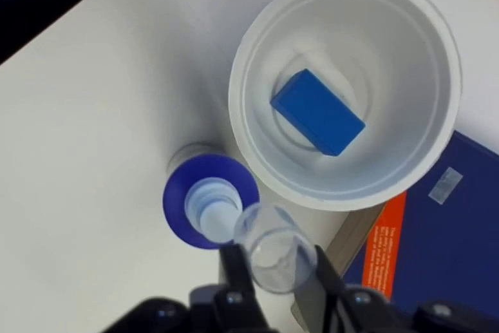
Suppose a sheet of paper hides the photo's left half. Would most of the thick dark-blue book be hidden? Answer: No.
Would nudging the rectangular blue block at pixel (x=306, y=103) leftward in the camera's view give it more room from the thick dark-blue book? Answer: Yes.
